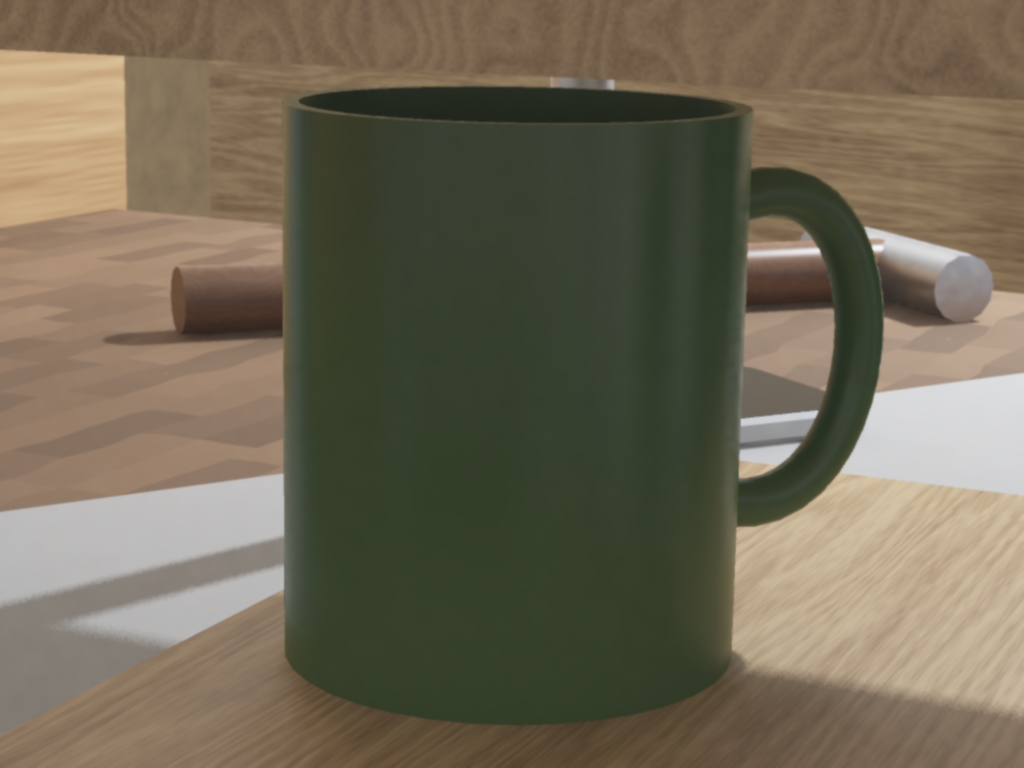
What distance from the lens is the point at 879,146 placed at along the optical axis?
4387mm

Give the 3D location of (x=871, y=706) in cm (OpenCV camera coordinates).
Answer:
(6.5, 5.8, 39.4)

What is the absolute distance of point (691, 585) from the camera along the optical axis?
0.392 metres

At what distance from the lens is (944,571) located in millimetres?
477

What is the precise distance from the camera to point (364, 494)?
381 mm

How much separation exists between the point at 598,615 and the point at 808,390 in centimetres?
30.4

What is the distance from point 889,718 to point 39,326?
0.496m

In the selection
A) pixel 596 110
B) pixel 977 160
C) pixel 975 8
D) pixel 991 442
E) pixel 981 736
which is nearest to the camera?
pixel 975 8

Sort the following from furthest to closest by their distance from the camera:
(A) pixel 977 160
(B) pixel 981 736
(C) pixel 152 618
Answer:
(A) pixel 977 160 > (C) pixel 152 618 > (B) pixel 981 736

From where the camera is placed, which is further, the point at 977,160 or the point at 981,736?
the point at 977,160

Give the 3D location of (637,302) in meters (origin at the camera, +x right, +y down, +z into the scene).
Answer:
(0.021, -0.014, 0.371)

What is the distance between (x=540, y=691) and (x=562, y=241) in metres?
0.079

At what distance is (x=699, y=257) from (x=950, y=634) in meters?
0.107

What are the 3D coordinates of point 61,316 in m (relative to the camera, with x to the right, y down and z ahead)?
(-0.172, -0.026, 0.834)

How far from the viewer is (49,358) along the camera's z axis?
2.476 ft

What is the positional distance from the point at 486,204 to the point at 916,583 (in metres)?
0.157

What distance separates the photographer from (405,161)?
36.5 centimetres

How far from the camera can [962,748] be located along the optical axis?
374 mm

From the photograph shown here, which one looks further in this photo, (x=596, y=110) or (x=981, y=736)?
(x=596, y=110)

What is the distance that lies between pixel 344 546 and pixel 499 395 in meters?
0.042

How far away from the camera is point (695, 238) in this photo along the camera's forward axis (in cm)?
37.7

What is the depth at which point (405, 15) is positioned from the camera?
253 millimetres

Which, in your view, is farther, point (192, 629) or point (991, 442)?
point (991, 442)
